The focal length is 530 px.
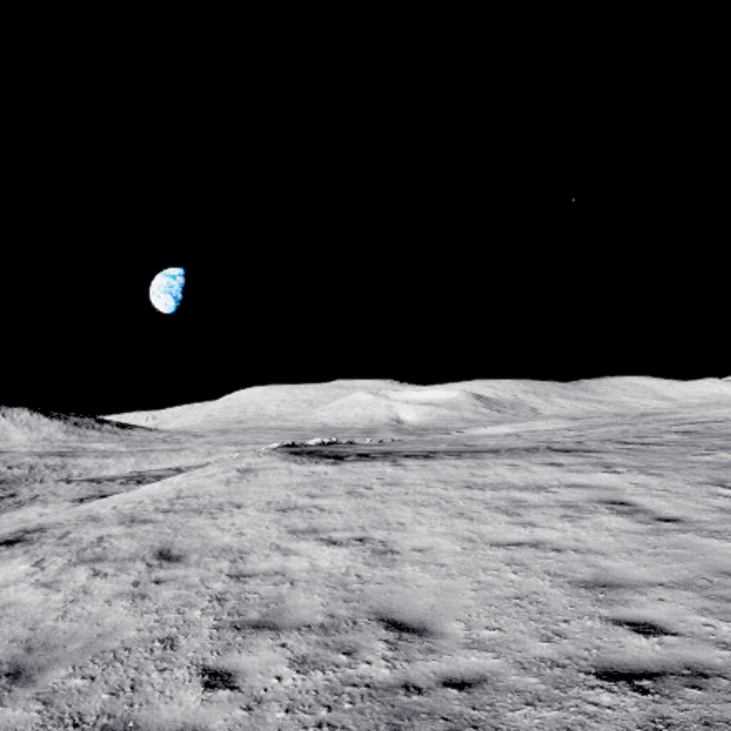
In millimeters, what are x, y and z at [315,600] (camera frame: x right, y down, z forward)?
(-622, 3092, 6881)

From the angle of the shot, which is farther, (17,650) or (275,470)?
(275,470)

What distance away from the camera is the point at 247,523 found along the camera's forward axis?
11719 millimetres

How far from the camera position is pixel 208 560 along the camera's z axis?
30.9 ft

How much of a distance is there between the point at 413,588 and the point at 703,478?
750cm

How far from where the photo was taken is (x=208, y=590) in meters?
7.84

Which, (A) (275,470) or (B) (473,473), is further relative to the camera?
(A) (275,470)

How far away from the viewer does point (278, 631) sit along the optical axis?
602 centimetres

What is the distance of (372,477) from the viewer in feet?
49.0

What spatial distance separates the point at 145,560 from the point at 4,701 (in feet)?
16.0

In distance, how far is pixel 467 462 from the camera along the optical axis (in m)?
15.4

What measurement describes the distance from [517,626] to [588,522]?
4.17 m

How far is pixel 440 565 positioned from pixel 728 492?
6069 millimetres

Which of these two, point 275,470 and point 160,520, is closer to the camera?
point 160,520

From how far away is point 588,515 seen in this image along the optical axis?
30.3ft

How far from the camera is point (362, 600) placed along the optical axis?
6679 millimetres

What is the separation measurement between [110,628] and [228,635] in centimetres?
179

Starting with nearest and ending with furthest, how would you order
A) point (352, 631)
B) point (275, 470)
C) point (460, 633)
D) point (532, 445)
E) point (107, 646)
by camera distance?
point (460, 633), point (352, 631), point (107, 646), point (275, 470), point (532, 445)

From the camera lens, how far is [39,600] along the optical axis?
8.41 m

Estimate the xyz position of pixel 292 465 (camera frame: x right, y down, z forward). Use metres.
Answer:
(-2.51, 3.67, 18.85)

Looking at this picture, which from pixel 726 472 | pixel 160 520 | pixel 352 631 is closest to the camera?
pixel 352 631

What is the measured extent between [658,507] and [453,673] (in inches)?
252

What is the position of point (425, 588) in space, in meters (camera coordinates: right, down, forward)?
(0.80, 2.95, 6.82)
